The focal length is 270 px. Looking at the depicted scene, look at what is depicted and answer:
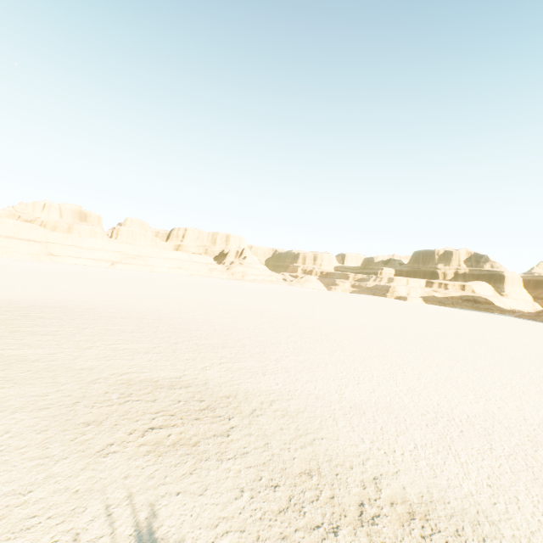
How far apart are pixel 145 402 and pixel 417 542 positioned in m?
6.87

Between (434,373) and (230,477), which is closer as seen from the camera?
(230,477)

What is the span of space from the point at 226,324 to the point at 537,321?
7937 centimetres

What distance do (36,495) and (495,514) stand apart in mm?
8240

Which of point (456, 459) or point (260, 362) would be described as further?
point (260, 362)

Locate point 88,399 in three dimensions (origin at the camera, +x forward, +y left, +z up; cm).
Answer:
(757, 510, -356)

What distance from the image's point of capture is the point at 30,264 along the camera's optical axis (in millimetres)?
54719

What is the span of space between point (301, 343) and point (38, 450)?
1327 cm

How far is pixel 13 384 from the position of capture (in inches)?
309

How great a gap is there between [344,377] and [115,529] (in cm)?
941

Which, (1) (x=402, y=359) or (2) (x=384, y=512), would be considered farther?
(1) (x=402, y=359)

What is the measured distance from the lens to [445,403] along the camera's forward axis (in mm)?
10219

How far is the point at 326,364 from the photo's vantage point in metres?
13.3

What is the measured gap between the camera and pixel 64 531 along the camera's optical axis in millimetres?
3938

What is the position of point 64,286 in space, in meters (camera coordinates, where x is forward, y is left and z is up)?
(30.12, 23.02, -1.65)

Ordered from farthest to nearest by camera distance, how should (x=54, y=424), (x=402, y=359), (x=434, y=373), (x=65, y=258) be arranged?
(x=65, y=258), (x=402, y=359), (x=434, y=373), (x=54, y=424)

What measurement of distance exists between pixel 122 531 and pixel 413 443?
6895 millimetres

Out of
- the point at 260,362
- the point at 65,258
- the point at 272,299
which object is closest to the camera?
the point at 260,362

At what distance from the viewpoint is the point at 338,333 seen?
21484 mm

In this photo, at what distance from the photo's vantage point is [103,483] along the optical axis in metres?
4.85

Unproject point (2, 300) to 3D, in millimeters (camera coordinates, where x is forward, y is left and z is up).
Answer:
(18969, 18761, -2045)

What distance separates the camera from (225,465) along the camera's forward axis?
18.5 ft

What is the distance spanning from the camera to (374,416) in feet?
28.1
